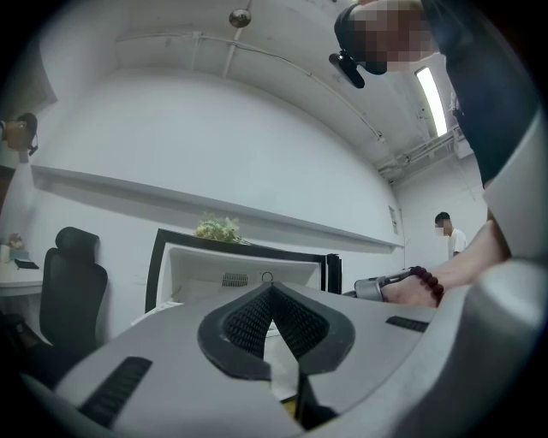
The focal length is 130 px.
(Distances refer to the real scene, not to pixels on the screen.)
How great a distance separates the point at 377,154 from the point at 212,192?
2.585 m

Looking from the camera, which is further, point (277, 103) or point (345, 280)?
point (277, 103)

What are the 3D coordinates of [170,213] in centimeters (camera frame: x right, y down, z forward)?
(-56.6, -2.8, 60.1)

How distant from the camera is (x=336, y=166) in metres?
1.263

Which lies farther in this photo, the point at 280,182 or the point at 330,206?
the point at 330,206

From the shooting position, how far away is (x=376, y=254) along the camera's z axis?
1.336 meters

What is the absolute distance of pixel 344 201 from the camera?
1128 mm

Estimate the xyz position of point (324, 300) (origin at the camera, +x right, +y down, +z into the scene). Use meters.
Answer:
(0.033, 0.054, 0.074)

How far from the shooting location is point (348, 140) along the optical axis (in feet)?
5.460

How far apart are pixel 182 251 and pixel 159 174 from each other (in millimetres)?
611

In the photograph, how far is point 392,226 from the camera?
5.420 ft

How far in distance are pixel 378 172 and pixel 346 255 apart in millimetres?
2140

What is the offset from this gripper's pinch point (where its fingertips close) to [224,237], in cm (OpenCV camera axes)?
(-15.6, 0.4, 26.4)

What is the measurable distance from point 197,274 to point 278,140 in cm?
106.8

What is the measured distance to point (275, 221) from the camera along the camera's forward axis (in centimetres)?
85.8

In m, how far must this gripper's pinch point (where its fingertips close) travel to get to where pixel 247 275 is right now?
0.375

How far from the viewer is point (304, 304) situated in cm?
7.1

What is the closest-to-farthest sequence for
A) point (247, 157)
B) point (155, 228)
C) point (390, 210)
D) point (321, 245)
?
point (155, 228)
point (247, 157)
point (321, 245)
point (390, 210)

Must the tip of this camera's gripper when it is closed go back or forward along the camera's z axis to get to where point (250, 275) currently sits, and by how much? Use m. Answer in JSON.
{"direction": "forward", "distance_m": 0.332}

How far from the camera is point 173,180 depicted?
1.833 feet

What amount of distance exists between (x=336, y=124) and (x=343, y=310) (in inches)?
84.30

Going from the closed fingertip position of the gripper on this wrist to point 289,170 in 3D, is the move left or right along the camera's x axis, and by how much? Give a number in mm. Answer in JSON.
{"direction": "right", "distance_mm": 110}

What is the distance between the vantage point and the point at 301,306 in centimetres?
7.1

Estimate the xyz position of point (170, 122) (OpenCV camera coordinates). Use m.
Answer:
(-0.702, -0.656, 0.618)

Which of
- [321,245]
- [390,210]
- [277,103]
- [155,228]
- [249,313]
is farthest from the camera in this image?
[390,210]

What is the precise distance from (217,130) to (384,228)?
2.142 meters

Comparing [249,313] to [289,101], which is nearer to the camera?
[249,313]
